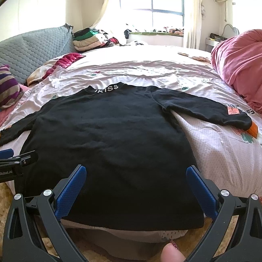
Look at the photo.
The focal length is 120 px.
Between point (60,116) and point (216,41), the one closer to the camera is point (60,116).
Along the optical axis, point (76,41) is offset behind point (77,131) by 1201 mm.
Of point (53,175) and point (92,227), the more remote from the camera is point (53,175).
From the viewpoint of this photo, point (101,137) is 263 mm away.
